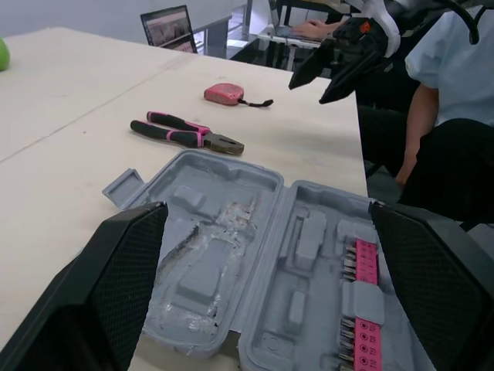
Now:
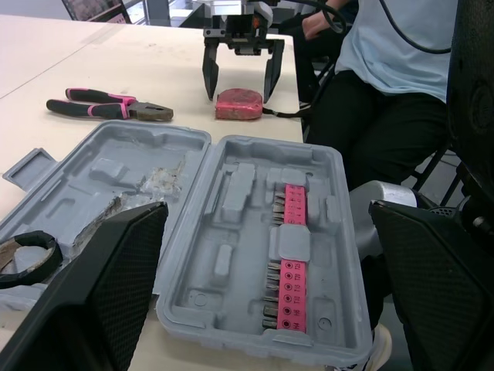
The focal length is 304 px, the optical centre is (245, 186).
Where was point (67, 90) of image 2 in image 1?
[149, 113]
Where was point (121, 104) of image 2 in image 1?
[197, 133]
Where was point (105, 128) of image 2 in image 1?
[185, 156]
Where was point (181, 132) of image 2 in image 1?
[254, 170]
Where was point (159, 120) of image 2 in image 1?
[230, 152]
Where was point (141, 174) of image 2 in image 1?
[218, 206]
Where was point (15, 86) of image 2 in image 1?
[102, 103]
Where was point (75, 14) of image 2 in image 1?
[151, 39]
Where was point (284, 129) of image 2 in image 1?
[348, 179]
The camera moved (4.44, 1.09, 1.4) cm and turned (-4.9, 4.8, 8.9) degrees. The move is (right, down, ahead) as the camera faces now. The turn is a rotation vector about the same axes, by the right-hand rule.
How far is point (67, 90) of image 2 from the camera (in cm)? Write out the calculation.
Match in image 1: (149, 113)
Lens distortion: small
Corrected for the turn = (149, 113) rotated by (4.9, -4.8, -8.9) degrees = (105, 101)
Parallax in x = 105 - 67 = 38 px
Pixels from centre = 105 - 245 = -140 px
Depth = (focal length * move right - pixels from centre * move ahead) / parallax = (304 * 4.44 - (-140) * 1.4) / 38 = (1349.76 - (-196)) / 38 = 1545.76 / 38 = 40.7 cm
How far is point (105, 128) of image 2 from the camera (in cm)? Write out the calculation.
Match in image 1: (185, 156)
Lens distortion: small
Corrected for the turn = (185, 156) rotated by (4.9, -4.8, -8.9) degrees = (151, 141)
Parallax in x = 151 - 105 = 46 px
Pixels from centre = 151 - 245 = -94 px
Depth = (focal length * move right - pixels from centre * move ahead) / parallax = (304 * 4.44 - (-94) * 1.4) / 46 = (1349.76 - (-131.6)) / 46 = 1481.36 / 46 = 32.2 cm
